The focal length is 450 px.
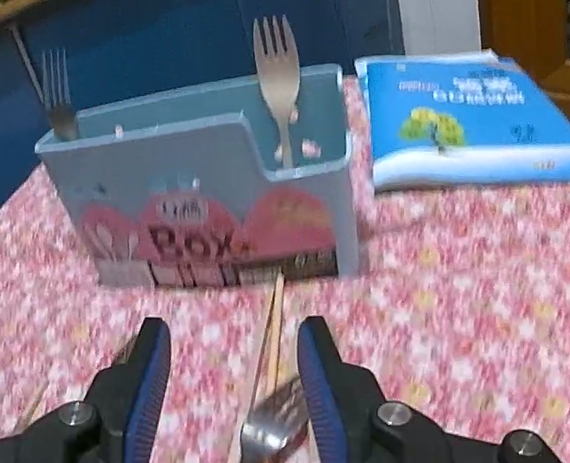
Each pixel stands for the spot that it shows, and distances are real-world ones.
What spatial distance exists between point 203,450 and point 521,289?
19.1 centimetres

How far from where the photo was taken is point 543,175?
0.980 ft

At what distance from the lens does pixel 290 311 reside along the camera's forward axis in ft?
0.846

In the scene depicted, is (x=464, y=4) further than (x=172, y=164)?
Yes

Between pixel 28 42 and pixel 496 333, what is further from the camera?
pixel 28 42

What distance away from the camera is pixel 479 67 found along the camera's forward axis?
0.491 metres

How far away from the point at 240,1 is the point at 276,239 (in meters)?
0.800

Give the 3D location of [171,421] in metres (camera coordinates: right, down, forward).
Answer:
(-0.056, 0.098, 0.210)

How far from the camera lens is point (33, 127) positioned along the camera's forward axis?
0.626 meters

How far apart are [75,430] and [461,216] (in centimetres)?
28.7

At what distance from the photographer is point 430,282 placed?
0.252 metres

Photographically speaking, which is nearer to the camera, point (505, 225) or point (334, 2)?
point (505, 225)

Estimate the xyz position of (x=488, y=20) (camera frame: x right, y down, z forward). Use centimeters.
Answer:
(64.3, -63.3, 117.6)

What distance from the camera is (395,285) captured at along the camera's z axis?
0.843ft

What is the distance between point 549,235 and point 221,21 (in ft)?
2.607

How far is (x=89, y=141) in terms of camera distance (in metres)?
0.235

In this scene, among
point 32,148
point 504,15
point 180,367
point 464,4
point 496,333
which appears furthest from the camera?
point 464,4

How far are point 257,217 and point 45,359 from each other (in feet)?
0.545

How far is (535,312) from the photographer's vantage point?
21.8cm

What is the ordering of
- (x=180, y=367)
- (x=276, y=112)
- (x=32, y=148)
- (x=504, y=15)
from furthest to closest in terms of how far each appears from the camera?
(x=504, y=15) → (x=32, y=148) → (x=276, y=112) → (x=180, y=367)

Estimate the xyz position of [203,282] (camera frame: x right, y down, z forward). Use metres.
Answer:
(-0.052, 0.033, 0.288)

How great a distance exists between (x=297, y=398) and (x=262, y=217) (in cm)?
10.0

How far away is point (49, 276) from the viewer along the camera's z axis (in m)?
0.323
